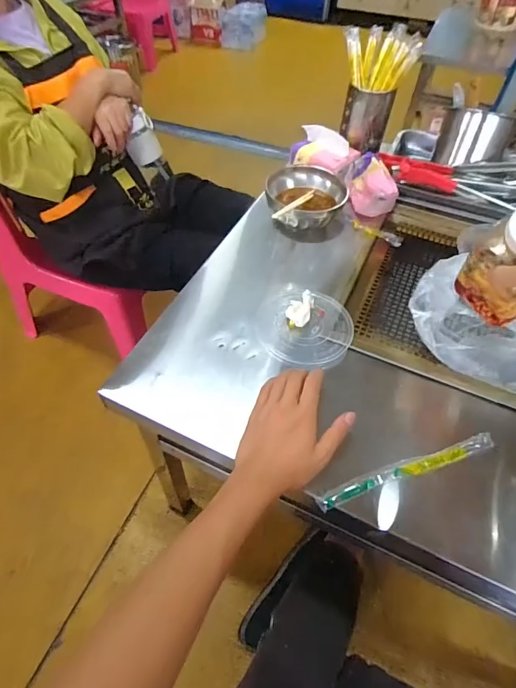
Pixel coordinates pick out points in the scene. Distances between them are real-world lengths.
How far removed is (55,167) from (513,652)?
1297 millimetres

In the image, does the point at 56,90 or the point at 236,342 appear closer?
the point at 236,342

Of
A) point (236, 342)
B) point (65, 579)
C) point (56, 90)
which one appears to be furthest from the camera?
point (65, 579)

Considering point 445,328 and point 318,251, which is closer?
point 445,328

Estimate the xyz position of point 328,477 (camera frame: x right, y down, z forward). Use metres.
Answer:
(0.087, 0.165, 0.501)

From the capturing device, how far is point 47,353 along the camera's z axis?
3.603 ft

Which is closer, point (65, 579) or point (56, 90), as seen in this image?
point (56, 90)

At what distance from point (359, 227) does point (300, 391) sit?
0.424m

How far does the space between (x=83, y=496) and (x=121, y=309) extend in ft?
1.594

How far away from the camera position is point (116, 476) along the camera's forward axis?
1.035 meters

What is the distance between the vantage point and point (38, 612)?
814mm

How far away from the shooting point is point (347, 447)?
540mm

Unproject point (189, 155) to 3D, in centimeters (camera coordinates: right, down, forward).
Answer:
(-26.6, -73.3, 155.3)

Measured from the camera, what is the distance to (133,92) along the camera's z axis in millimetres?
858

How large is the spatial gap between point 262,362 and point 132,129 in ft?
2.002

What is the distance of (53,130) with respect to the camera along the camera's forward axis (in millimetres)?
711

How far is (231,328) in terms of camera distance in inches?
23.87

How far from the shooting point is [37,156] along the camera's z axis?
0.718m

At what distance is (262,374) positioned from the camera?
573 mm

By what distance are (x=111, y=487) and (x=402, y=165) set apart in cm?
99.5

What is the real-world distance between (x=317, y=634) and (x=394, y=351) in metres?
0.467

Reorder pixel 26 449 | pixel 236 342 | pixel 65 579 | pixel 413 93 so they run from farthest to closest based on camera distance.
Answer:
pixel 413 93, pixel 26 449, pixel 65 579, pixel 236 342

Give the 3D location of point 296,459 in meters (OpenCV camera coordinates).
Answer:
(0.042, 0.130, 0.453)
